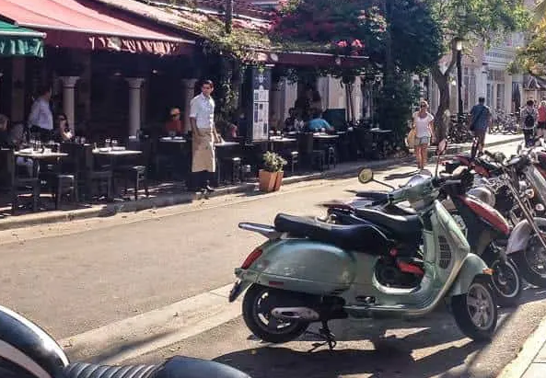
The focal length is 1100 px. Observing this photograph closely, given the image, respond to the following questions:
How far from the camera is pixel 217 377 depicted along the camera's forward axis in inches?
145

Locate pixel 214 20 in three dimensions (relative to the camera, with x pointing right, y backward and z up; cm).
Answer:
(-117, -2230, 339)

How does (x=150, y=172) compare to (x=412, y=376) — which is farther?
(x=150, y=172)

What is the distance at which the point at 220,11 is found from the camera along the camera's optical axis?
26.1 m

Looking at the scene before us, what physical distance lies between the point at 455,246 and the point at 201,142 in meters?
11.3

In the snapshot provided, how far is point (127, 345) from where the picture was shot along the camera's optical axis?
796 cm

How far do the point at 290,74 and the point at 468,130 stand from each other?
671 inches

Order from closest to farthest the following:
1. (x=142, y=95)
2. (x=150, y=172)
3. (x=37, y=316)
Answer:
(x=37, y=316), (x=150, y=172), (x=142, y=95)

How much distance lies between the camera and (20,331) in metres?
4.02

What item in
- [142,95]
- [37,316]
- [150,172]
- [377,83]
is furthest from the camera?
[377,83]

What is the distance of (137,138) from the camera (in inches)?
786

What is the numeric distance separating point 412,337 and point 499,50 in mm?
64007

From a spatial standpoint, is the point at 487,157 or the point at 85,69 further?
the point at 85,69

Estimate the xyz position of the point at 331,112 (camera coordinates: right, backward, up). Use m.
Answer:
(1.57, -30.03, 2.07)

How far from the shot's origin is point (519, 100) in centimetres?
7597

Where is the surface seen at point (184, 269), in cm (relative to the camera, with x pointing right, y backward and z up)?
(-90, -1119, -83)

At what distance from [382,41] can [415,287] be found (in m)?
21.1

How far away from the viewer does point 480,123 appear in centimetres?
2773

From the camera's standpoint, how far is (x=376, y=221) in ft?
25.3

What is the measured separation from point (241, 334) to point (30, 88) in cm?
1412

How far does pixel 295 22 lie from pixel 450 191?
1945 centimetres

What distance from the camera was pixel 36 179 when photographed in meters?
15.2
